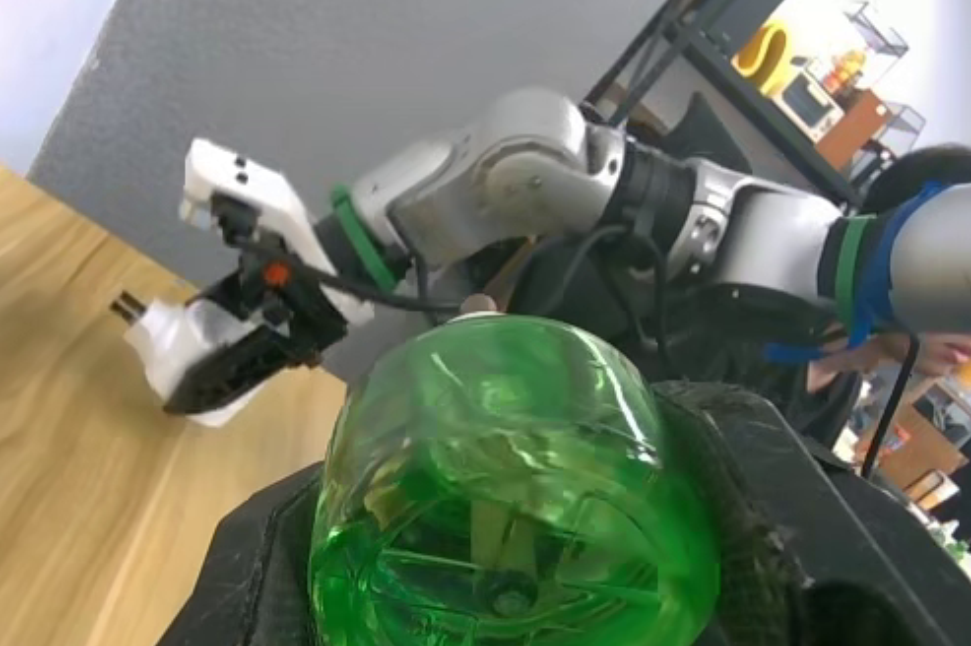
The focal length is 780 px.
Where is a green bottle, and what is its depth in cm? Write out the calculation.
Location: (513, 548)
Endpoints: (316, 618), (668, 445)
Span in pixels = √((668 - 316)² + (618 - 445)²) = 392 px
Physical span ≈ 3.9 cm
Distance = focal length × physical span / span in pixels = 780 × 3.9 / 392 = 7.8 cm
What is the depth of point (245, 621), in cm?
6.6
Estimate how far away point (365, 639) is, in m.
0.079
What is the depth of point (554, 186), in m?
0.356
